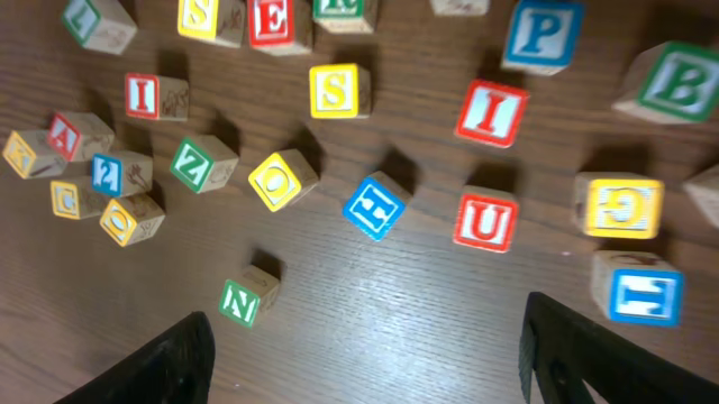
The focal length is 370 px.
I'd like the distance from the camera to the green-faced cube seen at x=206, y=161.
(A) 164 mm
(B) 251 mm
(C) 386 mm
B
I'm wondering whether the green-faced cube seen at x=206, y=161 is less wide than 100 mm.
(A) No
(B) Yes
B
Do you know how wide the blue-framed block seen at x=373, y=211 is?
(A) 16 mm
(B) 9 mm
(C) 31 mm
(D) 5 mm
C
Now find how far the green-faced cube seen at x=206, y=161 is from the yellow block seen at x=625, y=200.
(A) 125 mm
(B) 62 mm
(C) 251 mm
C
